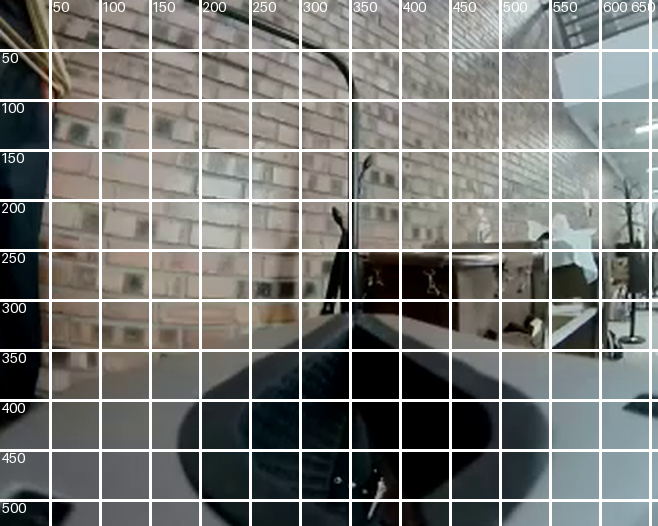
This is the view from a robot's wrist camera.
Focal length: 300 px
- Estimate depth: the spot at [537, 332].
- 69.6 centimetres
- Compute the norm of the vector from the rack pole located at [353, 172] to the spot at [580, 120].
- 402.5 centimetres
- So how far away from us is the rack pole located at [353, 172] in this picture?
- 68.3 centimetres
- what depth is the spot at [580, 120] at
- 282.4 centimetres
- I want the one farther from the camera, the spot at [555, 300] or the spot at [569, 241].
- The spot at [555, 300]
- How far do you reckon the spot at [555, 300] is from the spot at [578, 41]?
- 388.7 centimetres
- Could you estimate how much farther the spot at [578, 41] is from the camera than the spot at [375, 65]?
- 150.2 centimetres
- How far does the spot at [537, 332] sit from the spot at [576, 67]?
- 363.9 centimetres
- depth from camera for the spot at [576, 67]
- 235.0 centimetres
